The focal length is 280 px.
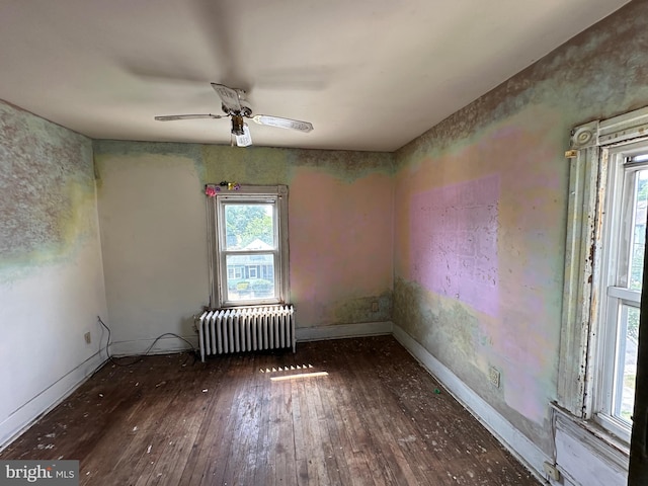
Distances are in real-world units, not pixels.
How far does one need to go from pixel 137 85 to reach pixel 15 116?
1.15m

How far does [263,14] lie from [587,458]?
8.68 ft

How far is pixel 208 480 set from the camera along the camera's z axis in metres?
1.66

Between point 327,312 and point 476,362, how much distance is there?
1.84 meters

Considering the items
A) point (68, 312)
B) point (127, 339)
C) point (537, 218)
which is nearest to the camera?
point (537, 218)

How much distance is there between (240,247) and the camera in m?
3.38

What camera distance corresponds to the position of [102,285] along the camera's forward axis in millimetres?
3061

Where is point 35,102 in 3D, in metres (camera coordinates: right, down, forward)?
(-2.12, -1.03, 2.04)

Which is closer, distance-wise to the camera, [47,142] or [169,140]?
[47,142]

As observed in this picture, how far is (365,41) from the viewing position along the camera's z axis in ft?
4.60

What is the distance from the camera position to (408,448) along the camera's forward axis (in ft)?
6.15

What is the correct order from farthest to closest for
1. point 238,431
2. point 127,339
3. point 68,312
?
1. point 127,339
2. point 68,312
3. point 238,431

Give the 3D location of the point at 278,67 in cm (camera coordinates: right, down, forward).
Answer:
(-27, -104, 163)

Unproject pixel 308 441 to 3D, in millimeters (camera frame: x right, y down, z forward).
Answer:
(-110, 1392, 1935)

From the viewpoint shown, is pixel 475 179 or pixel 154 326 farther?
pixel 154 326

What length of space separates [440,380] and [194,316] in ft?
8.91

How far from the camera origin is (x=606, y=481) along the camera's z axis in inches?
52.0

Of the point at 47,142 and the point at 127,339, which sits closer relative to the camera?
the point at 47,142

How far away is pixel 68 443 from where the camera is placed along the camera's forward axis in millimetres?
1929

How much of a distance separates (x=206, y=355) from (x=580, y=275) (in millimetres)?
3316

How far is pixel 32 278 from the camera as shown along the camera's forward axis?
7.20 ft

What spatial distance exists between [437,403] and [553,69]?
8.09ft

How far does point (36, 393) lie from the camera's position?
220 centimetres
